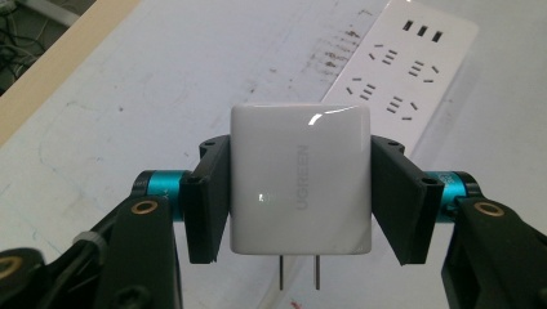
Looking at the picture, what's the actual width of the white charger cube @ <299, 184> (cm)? 4.6 cm
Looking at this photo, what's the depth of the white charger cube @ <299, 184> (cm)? Somewhere near 9.2 cm.
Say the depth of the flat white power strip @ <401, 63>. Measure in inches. It's about 9.8 in away.
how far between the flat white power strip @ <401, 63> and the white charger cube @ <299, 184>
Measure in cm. I'd say 21.2 cm.
